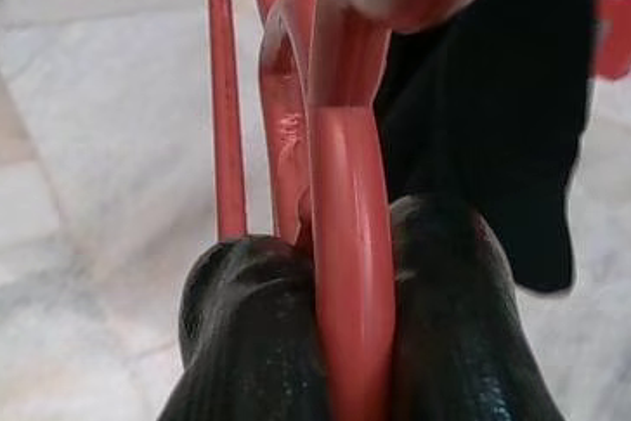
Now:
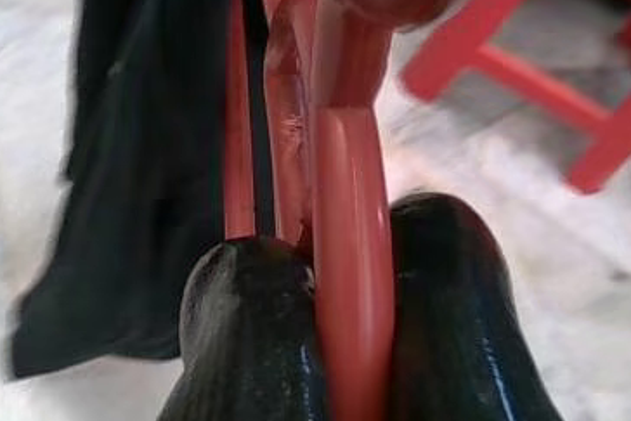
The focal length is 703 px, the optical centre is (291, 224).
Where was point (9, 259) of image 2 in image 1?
[81, 254]
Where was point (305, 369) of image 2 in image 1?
on the gripper
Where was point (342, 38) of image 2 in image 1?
on the gripper
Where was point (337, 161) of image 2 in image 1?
moved
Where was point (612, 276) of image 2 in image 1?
out of view
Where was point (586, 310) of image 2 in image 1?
out of view
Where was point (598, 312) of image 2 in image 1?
out of view
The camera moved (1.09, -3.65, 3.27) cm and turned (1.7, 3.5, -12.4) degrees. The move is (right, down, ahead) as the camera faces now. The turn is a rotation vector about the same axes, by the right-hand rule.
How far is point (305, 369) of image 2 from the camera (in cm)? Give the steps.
Match in image 1: it moves with the camera, so can't triangulate
Depth ≈ 6.3 cm
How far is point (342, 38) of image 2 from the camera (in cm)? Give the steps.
Match in image 1: it moves with the camera, so can't triangulate
Depth ≈ 6.7 cm
